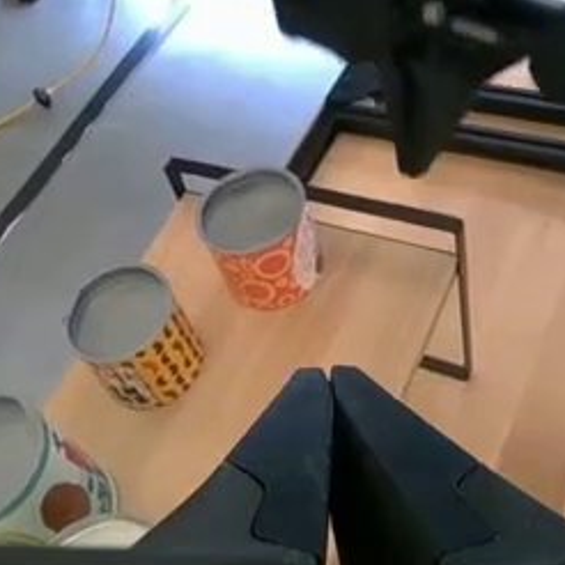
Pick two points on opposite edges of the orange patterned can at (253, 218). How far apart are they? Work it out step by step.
Real size ≈ 8.4 cm
Endpoints: (240, 170), (277, 308)
Size in pixels = √((277 − 240)² + (308 − 170)²) = 143 px
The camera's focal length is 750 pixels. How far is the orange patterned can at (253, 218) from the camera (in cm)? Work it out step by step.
Distance = focal length × real size / size in pixels = 750 × 8.4 / 143 = 44.1 cm
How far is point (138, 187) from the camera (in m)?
2.026
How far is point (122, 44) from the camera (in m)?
2.450
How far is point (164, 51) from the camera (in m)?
2.367
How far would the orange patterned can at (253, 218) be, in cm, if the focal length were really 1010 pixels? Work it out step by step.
Distance = focal length × real size / size in pixels = 1010 × 8.4 / 143 = 59.3 cm
